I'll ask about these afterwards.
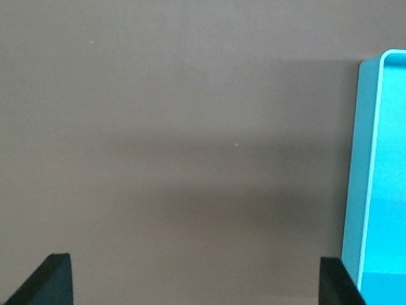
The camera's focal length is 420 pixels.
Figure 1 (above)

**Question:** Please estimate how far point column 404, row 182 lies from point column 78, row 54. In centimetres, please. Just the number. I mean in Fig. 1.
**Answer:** 48.1

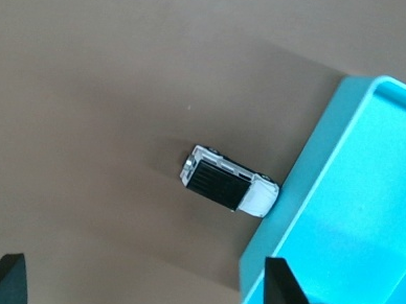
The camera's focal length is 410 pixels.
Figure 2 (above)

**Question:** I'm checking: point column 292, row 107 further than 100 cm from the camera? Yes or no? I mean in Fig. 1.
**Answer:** no

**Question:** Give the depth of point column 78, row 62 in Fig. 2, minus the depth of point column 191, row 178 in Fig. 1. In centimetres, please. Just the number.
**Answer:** -9.0

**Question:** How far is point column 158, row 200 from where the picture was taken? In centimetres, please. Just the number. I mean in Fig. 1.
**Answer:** 60.2

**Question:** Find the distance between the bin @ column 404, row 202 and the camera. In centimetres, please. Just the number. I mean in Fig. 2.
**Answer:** 57.5

